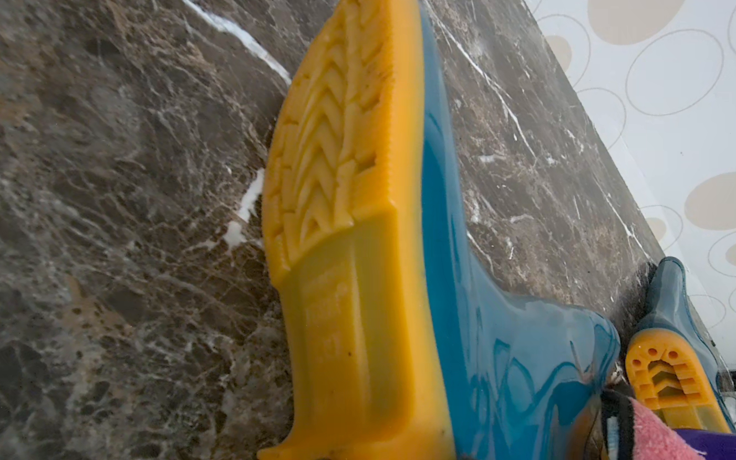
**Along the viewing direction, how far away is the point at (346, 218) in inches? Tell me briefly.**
Estimated at 4.3 in.

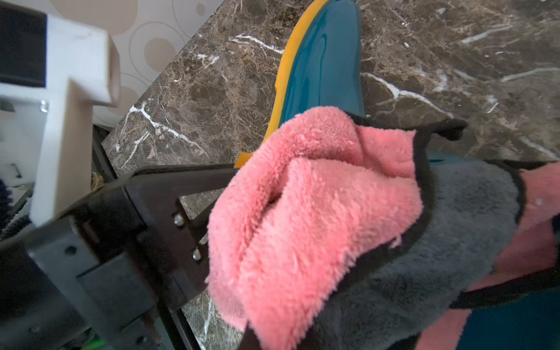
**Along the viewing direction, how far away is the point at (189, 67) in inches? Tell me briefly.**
Estimated at 12.5 in.

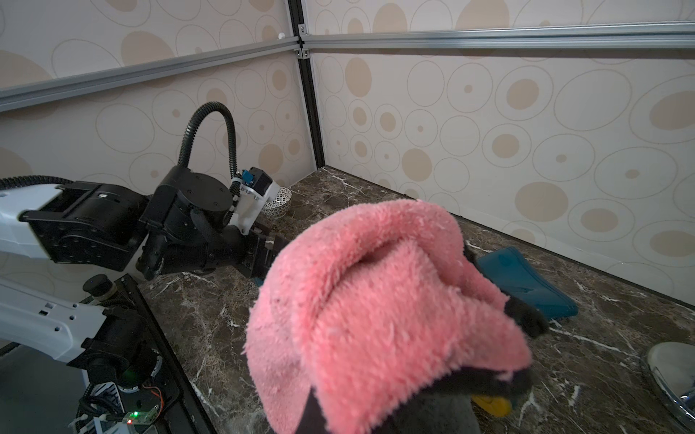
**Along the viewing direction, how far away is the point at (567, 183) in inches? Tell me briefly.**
Estimated at 21.5 in.

